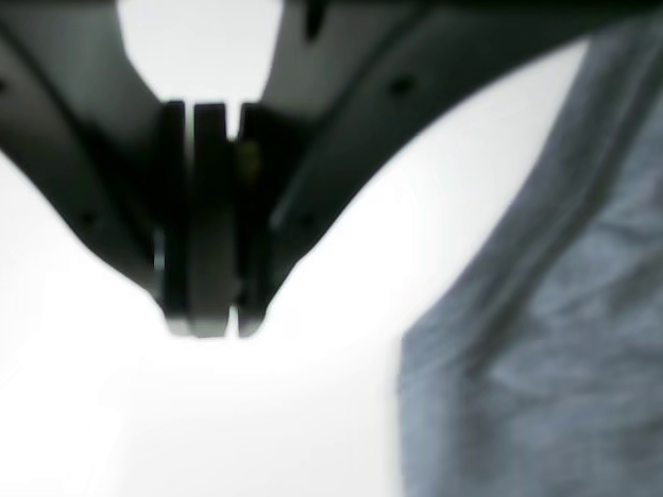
<question>Tell me the distance from the viewpoint to the point at (120, 490).
A. 62.2 centimeters
B. 35.6 centimeters</question>
<answer>B.</answer>
<question>I want to know how far the point at (92, 223) is from the camera.
A. 1.6 centimeters
B. 4.6 centimeters
C. 8.0 centimeters
D. 2.7 centimeters</question>
<answer>C.</answer>
<question>Given the point at (256, 408) and the point at (525, 275), return the one closer to the camera.
A. the point at (525, 275)
B. the point at (256, 408)</question>
<answer>A.</answer>
